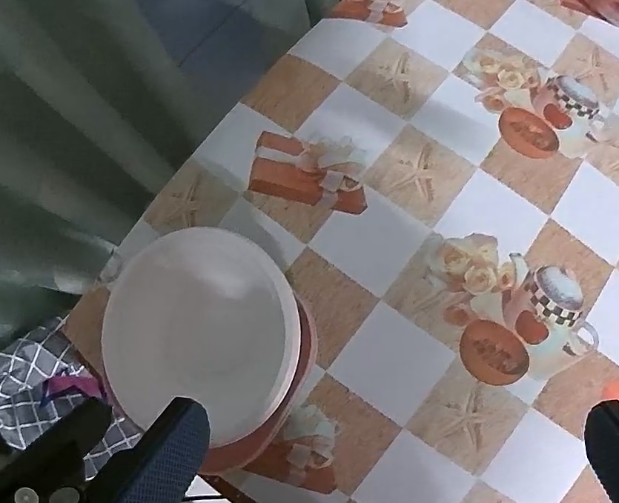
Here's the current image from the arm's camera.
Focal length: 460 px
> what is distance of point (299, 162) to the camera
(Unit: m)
0.347 meters
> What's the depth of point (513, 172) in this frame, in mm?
322 millimeters
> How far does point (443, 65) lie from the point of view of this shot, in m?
0.350 meters
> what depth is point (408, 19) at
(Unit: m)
0.365 meters
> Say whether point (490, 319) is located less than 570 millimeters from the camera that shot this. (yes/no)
Yes
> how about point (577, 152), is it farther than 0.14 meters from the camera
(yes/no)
Yes
